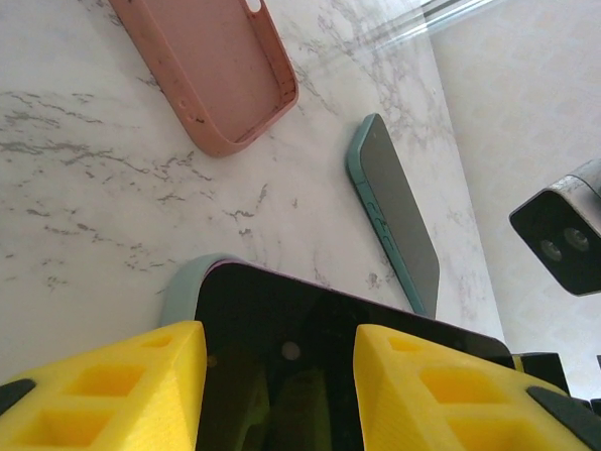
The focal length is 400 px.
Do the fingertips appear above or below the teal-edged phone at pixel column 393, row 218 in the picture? Below.
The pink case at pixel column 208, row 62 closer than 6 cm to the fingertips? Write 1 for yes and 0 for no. 0
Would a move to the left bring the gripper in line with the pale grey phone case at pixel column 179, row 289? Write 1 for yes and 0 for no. 1
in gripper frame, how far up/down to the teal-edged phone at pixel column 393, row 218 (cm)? Down 5.0 cm.
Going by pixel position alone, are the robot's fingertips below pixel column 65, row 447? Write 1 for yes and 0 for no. 0.
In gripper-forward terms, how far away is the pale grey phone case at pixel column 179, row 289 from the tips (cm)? 1.5 cm.
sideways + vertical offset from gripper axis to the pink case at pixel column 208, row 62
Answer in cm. Left 2.7 cm, up 5.3 cm.
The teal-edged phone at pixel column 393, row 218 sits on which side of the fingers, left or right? Right.
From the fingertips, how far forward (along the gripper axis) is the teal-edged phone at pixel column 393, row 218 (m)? 0.153 m.
